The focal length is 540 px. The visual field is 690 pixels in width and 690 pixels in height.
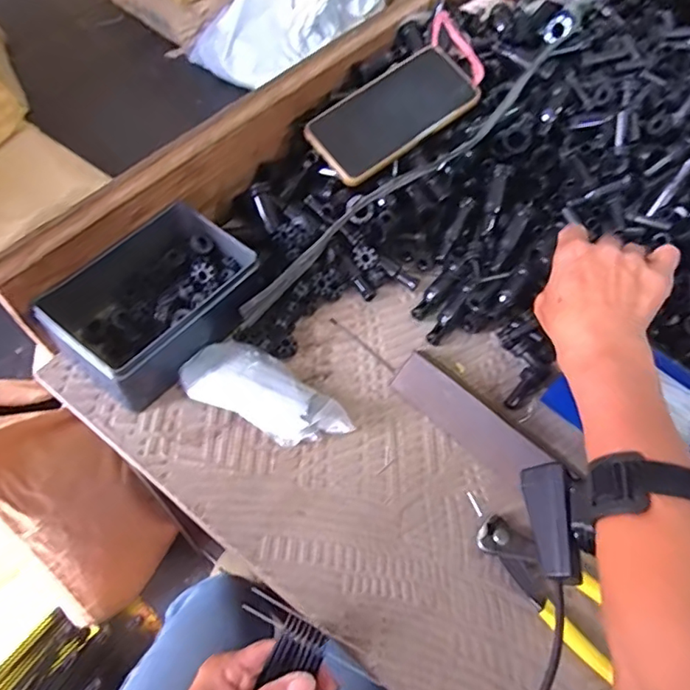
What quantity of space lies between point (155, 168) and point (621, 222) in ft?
1.328

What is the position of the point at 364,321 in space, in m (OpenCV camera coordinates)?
(0.017, -0.021, 0.479)

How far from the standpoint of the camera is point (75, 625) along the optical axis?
3.114ft

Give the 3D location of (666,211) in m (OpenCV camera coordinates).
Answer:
(0.291, -0.121, 0.495)

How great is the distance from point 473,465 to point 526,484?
2.50 inches

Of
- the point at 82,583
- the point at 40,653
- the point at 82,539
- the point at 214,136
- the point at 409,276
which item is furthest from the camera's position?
the point at 40,653

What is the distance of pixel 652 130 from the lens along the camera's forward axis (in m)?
0.504

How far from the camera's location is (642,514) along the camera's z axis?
10.87 inches

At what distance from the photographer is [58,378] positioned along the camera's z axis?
1.366 ft

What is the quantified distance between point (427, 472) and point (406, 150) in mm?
299

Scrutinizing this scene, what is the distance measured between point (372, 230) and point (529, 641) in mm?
347

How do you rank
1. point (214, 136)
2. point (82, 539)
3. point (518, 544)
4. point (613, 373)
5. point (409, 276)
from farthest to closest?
1. point (82, 539)
2. point (409, 276)
3. point (214, 136)
4. point (518, 544)
5. point (613, 373)

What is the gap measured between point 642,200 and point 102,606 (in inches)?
38.90

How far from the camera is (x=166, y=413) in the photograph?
412mm

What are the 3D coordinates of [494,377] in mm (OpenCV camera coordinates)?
(128, 28, 461)

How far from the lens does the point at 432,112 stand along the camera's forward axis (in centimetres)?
51.5

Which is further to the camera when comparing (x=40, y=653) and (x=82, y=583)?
(x=40, y=653)

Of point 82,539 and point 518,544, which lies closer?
point 518,544

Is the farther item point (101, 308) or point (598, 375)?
point (101, 308)

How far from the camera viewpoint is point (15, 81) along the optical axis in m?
1.663

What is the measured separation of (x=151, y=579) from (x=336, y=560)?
797 millimetres

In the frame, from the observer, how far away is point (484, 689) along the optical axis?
334 mm

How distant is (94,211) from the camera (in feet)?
1.275
